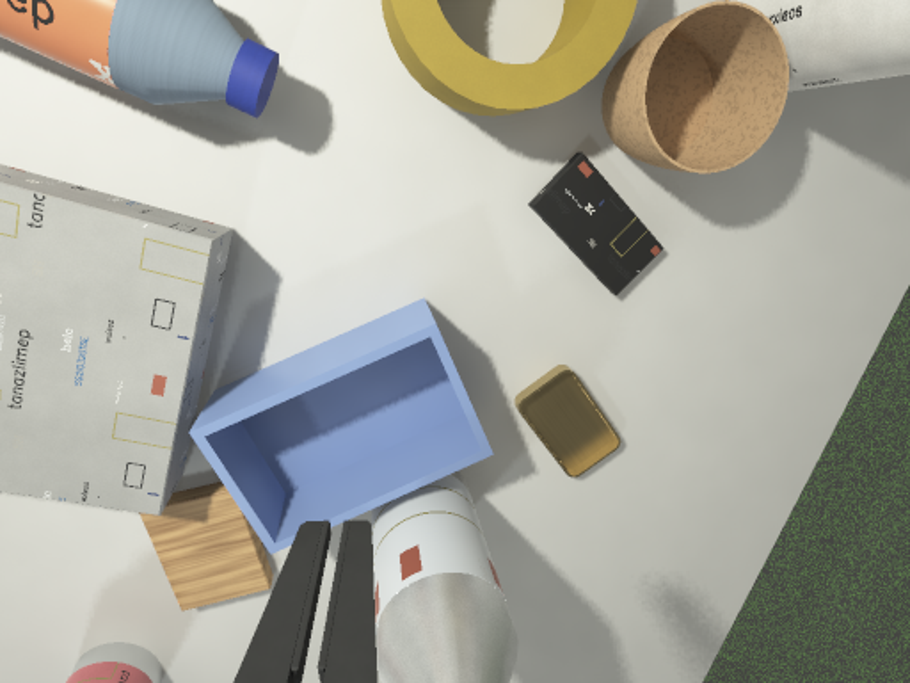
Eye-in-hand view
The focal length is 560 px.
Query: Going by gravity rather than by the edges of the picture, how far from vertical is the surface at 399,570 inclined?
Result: 0 deg
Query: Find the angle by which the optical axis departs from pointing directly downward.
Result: 21 deg
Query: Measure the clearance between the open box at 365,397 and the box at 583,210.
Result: 8.0 cm
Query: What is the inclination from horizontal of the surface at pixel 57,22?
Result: 28 deg
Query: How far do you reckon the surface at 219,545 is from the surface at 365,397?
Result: 12.8 cm
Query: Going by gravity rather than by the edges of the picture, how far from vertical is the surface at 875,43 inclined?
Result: 0 deg
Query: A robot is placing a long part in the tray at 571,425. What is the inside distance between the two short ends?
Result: 6.9 cm
